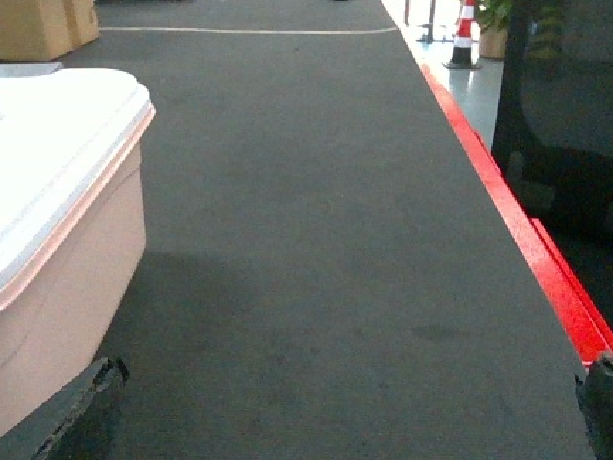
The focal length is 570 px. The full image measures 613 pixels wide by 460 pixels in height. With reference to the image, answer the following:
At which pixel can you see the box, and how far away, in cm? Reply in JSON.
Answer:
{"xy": [7, 305], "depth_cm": 24.1}

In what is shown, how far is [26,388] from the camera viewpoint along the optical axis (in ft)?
0.945

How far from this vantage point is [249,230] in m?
0.574

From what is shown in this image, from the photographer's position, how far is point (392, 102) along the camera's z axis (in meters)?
0.949

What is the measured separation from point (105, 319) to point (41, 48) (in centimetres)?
92.7

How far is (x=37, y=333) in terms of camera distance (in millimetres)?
293

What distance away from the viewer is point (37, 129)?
1.172ft

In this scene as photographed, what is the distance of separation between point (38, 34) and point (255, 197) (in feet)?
2.482

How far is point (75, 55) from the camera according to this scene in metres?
1.198

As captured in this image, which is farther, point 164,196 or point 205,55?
point 205,55

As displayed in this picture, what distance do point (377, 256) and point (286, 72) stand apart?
662 millimetres

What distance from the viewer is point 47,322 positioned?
0.998ft

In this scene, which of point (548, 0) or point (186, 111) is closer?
point (186, 111)

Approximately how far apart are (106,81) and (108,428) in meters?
0.398

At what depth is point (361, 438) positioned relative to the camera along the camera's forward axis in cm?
35.1

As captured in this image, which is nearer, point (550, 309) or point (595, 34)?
point (550, 309)

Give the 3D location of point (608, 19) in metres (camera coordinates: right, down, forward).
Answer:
(0.613, -0.429, 1.171)

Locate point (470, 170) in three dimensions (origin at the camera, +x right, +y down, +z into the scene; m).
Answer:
(0.205, -0.074, 0.716)
